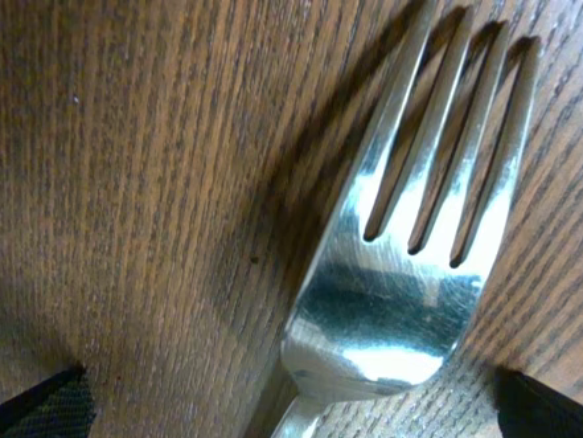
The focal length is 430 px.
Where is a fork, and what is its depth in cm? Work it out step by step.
Location: (389, 295)
Opposite edges: (326, 227), (481, 292)
Span in pixels = sqrt((481 - 326)**2 + (292 - 227)**2) = 168 px
Physical span ~ 2.5 cm
Distance = focal length * physical span / span in pixels = 430 * 2.5 / 168 = 6.4 cm
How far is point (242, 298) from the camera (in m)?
0.084
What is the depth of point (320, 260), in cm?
6.3
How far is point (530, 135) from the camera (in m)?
0.069
